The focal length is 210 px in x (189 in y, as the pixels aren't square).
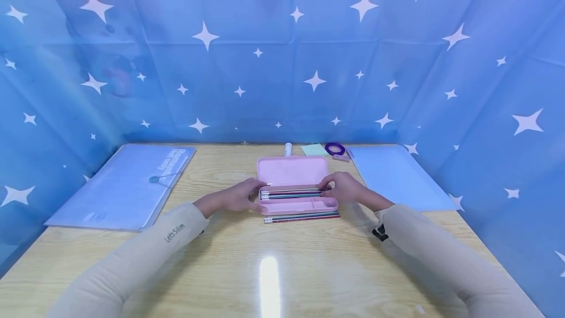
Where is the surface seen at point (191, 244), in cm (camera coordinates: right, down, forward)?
(-18.6, 20.9, 45.7)

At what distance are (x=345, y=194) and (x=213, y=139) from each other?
1.538 ft

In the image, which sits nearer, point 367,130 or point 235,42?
point 235,42

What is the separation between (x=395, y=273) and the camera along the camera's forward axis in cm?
41.8

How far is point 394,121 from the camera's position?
70.0cm

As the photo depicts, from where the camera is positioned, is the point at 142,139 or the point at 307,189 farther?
the point at 142,139

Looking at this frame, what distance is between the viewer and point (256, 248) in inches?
17.71

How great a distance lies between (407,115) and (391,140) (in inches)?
4.38

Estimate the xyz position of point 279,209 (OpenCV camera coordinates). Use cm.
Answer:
(0.8, 13.7, 50.7)

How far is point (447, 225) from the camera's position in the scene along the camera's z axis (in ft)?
1.654

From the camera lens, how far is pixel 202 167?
63.8 centimetres

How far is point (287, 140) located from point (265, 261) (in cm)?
43.6

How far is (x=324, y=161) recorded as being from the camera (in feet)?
1.986

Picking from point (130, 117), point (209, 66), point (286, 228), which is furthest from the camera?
point (130, 117)

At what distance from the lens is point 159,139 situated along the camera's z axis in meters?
0.706

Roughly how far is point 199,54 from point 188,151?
325 millimetres

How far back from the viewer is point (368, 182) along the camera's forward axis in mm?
604

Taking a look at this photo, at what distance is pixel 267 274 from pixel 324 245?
0.138 meters

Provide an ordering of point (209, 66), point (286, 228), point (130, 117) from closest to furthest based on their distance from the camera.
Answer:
1. point (286, 228)
2. point (209, 66)
3. point (130, 117)

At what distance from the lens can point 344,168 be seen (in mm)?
656

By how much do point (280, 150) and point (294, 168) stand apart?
127 millimetres

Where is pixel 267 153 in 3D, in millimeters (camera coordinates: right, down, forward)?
(-30, -18, 687)

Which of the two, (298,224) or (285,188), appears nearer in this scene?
(298,224)
